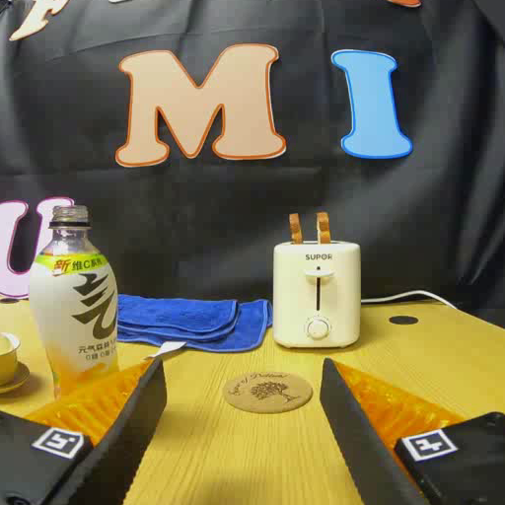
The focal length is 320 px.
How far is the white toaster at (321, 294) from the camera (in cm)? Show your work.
True size ~ 12.9 cm
Edges: (273, 294), (359, 294)
Apparent size = 359 - 273 = 86 px
Depth = focal length * true size / apparent size = 320 * 12.9 / 86 = 48.0 cm
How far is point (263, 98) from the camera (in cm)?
66.7
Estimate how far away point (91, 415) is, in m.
0.084
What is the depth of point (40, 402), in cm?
23.6
